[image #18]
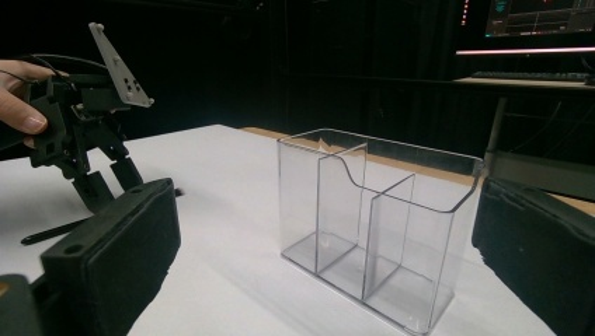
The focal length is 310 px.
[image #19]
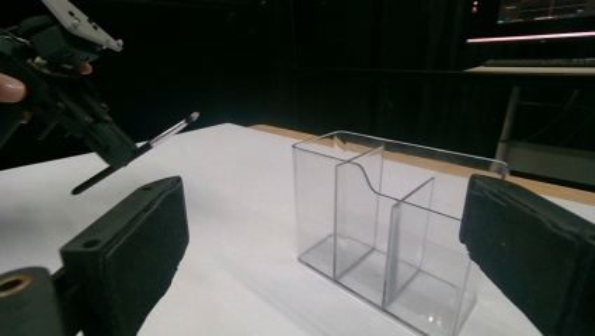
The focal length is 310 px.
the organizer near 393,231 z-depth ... 17.8 centimeters
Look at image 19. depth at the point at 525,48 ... 138.8 centimeters
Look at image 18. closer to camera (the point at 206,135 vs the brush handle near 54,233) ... The brush handle near 54,233
